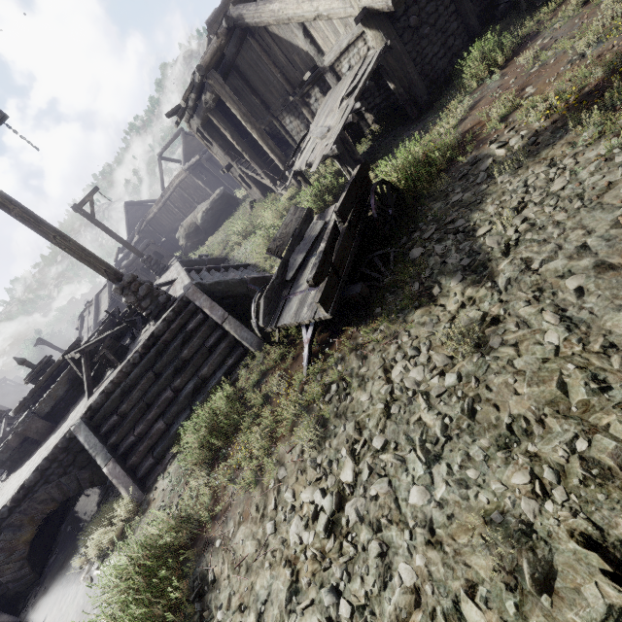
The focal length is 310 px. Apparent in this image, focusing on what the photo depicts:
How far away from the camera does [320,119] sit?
31.7 feet

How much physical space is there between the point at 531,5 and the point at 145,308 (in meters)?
11.9

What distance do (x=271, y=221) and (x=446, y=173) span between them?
7.56 meters

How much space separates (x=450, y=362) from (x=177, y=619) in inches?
158

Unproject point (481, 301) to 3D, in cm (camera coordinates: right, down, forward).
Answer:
(184, -10, 336)

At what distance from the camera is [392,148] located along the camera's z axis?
841cm

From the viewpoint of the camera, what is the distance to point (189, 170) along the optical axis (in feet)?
103

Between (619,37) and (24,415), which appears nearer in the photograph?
(619,37)

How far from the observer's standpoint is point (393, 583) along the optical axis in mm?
2350

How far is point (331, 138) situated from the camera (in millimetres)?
7914

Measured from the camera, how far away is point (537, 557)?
1918 millimetres

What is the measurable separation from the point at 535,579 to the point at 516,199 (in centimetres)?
381

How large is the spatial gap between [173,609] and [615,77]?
8603 millimetres

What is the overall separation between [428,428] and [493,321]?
1.25 metres

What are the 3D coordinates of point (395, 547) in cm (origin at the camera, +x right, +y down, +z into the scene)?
(67, 189, 249)

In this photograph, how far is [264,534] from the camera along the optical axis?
3.46m

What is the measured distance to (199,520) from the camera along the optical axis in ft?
14.4

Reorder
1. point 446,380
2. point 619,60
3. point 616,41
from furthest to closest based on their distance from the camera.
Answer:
point 616,41 → point 619,60 → point 446,380

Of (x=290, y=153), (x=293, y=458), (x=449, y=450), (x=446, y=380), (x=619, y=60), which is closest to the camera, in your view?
(x=449, y=450)

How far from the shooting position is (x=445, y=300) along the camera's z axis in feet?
12.2

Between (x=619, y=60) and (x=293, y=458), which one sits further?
(x=619, y=60)

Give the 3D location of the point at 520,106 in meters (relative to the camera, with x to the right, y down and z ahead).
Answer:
(3.53, -3.44, 5.23)

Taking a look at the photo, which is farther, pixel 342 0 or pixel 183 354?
pixel 342 0
